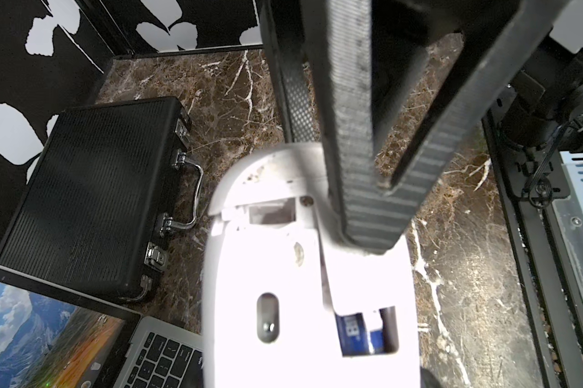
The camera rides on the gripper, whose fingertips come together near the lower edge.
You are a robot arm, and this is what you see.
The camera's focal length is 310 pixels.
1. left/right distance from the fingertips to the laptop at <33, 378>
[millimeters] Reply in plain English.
The lateral move that lines the hand up with the laptop at <33, 378> is 280 millimeters to the left.
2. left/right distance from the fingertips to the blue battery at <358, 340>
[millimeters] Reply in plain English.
The lateral move that lines the hand up with the blue battery at <358, 340> is 11 millimeters to the right.
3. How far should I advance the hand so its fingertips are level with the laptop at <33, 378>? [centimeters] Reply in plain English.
The forward offset of the laptop at <33, 378> from the gripper's fingertips along the approach axis is 14.0 centimeters.
